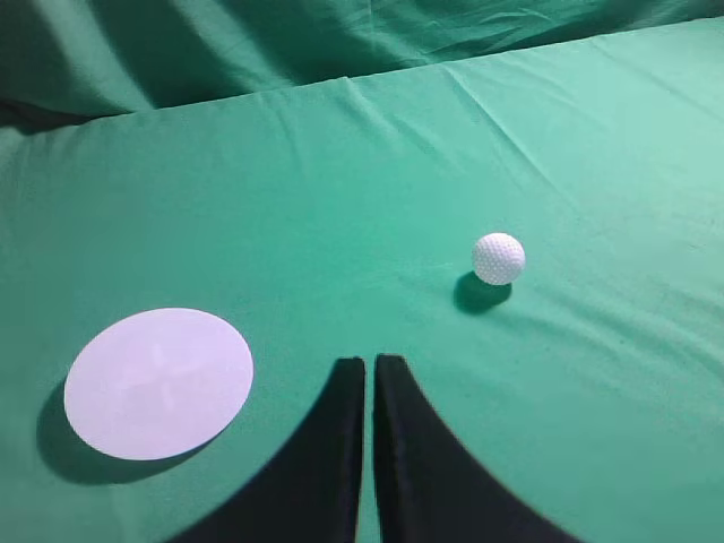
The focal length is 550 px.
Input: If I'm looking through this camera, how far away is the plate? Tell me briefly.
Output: Around 37 cm.
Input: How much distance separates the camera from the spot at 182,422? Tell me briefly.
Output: Maybe 35 cm.
